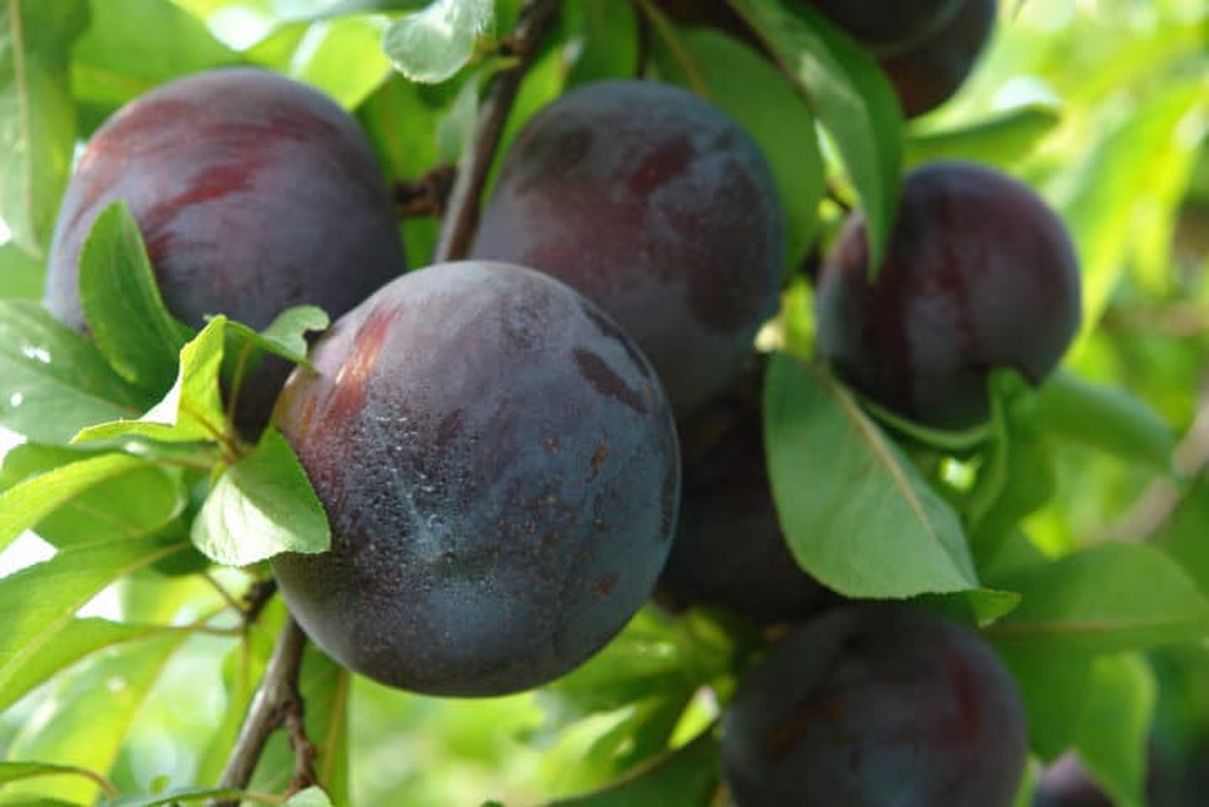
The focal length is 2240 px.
From where the picture was taken, the dark purple plum at [478, 479] is about 27.9 cm away.
In this image, the depth of the green leaf at [855, 495] is roughly 34.4 cm.
The spot at pixel [22, 47] sits 35.5 cm from the camera.
Seen from the camera, the spot at pixel [886, 14] lies at a depth of 39.0 cm.
Relative to the camera, the spot at pixel [893, 332] sits at a depth of 38.8 cm.
The camera sees the spot at pixel [791, 453] at a depth of 35.7 cm.
The distance of the dark purple plum at [478, 479] from the green leaf at [855, 495] is about 8.5 cm.
